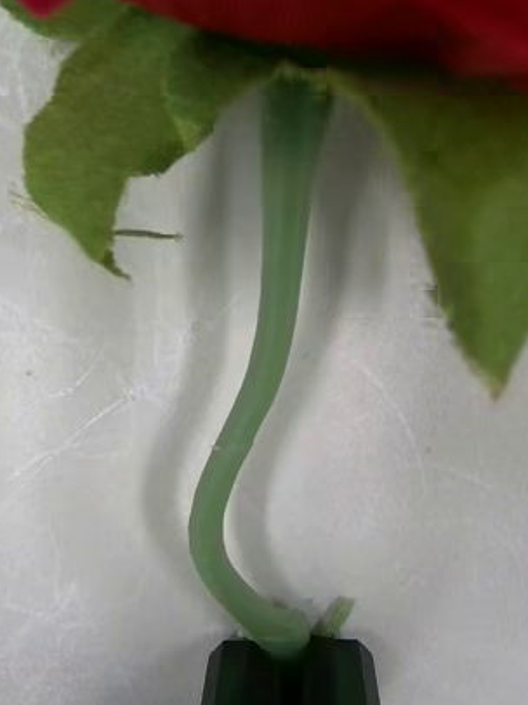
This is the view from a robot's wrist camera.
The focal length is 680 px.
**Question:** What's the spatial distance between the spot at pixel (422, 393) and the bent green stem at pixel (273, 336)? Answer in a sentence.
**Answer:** The distance separating the spot at pixel (422, 393) and the bent green stem at pixel (273, 336) is roughly 0.022 m.

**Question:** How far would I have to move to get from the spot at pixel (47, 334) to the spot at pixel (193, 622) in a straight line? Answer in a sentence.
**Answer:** The distance of the spot at pixel (47, 334) from the spot at pixel (193, 622) is about 0.047 m.

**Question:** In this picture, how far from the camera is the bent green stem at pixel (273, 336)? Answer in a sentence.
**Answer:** The image puts the bent green stem at pixel (273, 336) at a depth of 0.091 m.

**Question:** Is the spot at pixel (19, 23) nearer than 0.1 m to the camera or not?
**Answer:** Yes.

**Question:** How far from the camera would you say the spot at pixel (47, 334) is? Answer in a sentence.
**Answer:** The camera is separated from the spot at pixel (47, 334) by 0.090 m.

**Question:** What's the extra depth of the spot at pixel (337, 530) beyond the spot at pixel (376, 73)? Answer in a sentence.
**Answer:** The range offset of the spot at pixel (337, 530) beyond the spot at pixel (376, 73) is 0.027 m.

